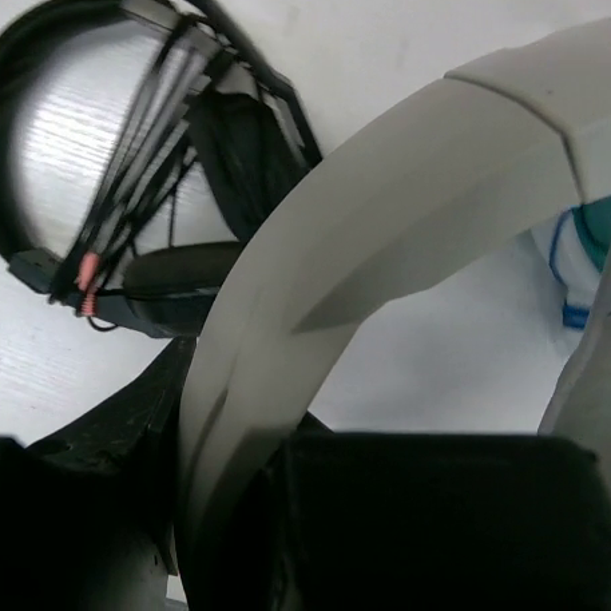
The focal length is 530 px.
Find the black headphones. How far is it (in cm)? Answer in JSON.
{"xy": [253, 143], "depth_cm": 23.6}
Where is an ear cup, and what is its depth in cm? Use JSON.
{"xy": [173, 284], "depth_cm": 24.4}
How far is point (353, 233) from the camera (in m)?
0.07
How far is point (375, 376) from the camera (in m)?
0.33
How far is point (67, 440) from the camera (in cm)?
8.1
